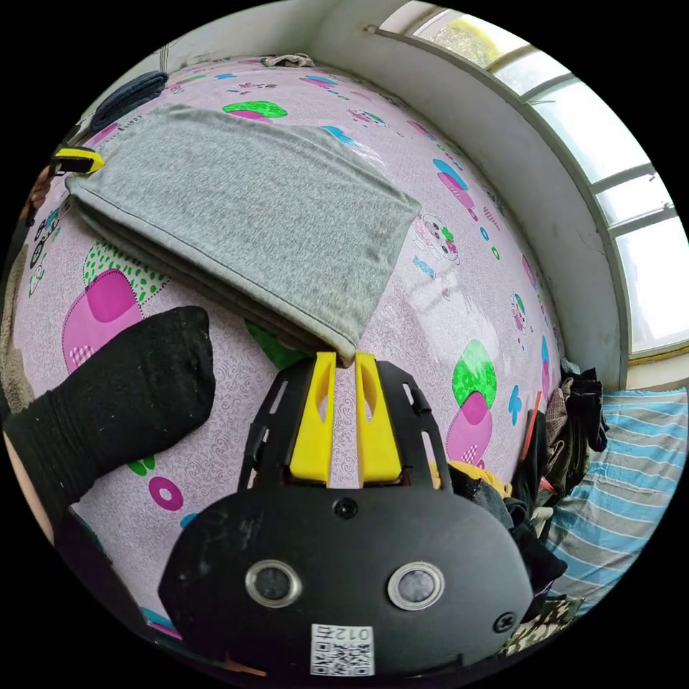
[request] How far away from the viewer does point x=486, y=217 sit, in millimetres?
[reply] 644 mm
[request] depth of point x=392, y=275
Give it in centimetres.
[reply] 35.1 cm
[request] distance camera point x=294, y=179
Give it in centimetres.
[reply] 27.5 cm
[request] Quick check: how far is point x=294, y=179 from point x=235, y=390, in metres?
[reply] 0.359 m
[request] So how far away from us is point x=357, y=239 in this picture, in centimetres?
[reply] 30.5 cm
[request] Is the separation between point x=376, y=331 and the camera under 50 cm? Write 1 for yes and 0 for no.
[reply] 1
